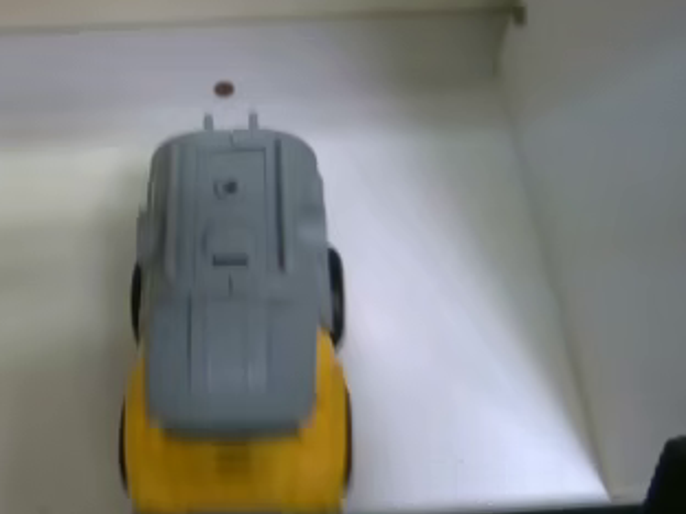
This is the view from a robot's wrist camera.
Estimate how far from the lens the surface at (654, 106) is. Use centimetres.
18.5 cm

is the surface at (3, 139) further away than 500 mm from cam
no

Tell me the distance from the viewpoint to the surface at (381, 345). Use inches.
9.0 in

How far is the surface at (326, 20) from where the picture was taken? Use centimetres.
29.1 cm

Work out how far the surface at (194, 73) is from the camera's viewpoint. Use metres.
0.274 m

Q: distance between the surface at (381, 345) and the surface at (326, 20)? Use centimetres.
14.0 cm

